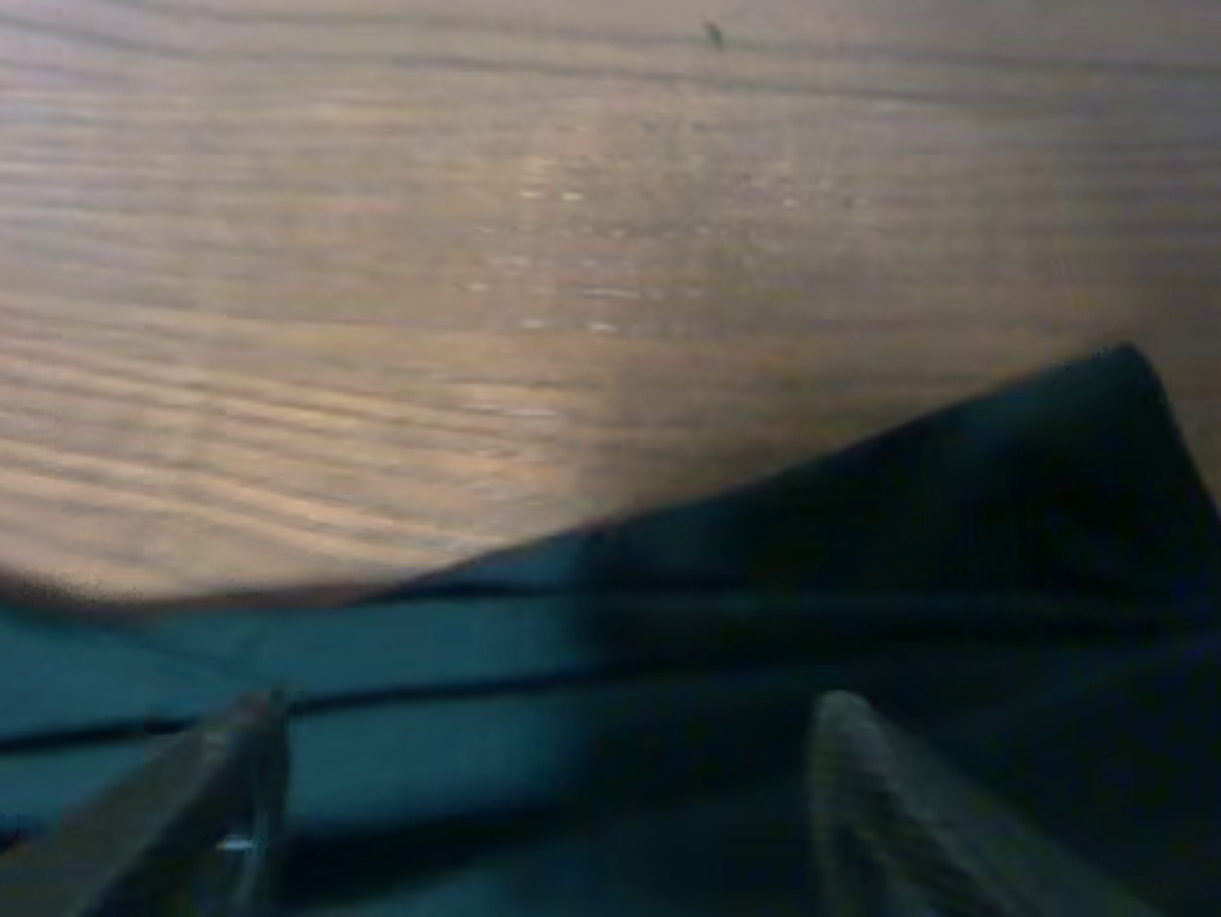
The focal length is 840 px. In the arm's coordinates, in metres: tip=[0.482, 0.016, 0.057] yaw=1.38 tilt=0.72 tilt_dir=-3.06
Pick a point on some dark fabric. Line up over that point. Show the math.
Dark fabric: pixel (987, 573)
Spot straight below the gripper: (627, 725)
Gap right in the picture ~ 0.064 m
Gap up in the picture ~ 0.027 m
Picture right, in the arm's axes = (cos(yaw), sin(yaw)) = (cos(1.38), sin(1.38)) = (0.190, 0.982)
Picture up, in the arm's axes = (-sin(yaw), cos(yaw)) = (-0.982, 0.190)
Move = gap right * picture right + gap up * picture up = 0.064 * (0.190, 0.982) + 0.027 * (-0.982, 0.190) = (-0.014, 0.068) m
Goal = tip + move = (0.482, 0.016) + (-0.014, 0.068) = (0.468, 0.084) m
Distance to move = sqrt((-0.014)**2 + 0.068**2) = 0.069 m
Already lined up (within 0.02 m)? 0.069 >= 0.02, so no
